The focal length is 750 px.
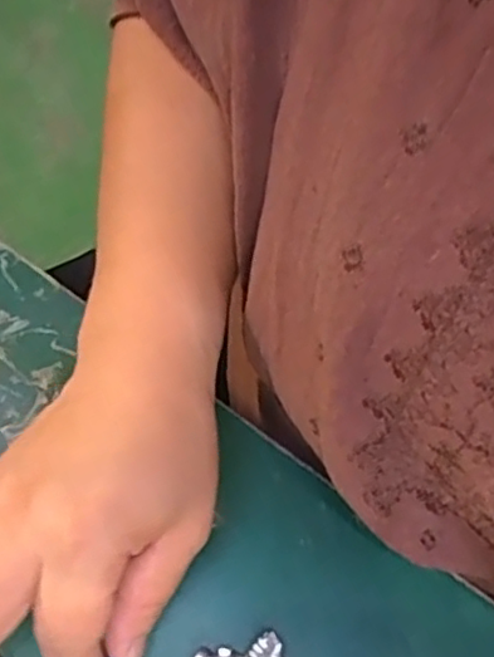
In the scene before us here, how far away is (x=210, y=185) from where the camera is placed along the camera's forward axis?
305 mm

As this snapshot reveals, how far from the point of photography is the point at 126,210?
0.306 meters

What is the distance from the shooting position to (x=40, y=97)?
1304mm

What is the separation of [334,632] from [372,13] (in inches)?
8.20

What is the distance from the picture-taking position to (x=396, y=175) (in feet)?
0.633

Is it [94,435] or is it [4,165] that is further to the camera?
[4,165]

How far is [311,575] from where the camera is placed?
28.0 centimetres

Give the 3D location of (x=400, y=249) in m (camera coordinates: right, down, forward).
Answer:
(0.039, -0.020, 0.194)

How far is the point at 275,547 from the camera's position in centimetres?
28.4

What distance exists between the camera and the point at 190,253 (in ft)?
0.964

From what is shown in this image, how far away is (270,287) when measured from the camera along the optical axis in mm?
257

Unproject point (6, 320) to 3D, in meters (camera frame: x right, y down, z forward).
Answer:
(-0.102, -0.003, 0.318)

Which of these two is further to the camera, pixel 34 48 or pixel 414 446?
pixel 34 48

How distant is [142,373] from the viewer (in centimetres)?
25.3

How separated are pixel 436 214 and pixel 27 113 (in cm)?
122.0

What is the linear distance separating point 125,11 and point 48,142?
98.9 cm

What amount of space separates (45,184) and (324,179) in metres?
1.120

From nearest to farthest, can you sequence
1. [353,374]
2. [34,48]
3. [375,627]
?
[353,374]
[375,627]
[34,48]

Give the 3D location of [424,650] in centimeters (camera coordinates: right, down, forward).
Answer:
(6.6, 12.0, 26.9)

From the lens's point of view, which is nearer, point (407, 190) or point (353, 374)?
point (407, 190)

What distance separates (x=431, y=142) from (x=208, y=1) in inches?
5.67

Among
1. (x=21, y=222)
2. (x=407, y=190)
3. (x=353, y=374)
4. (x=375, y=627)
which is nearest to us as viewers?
(x=407, y=190)

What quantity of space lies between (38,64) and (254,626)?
1.291 meters
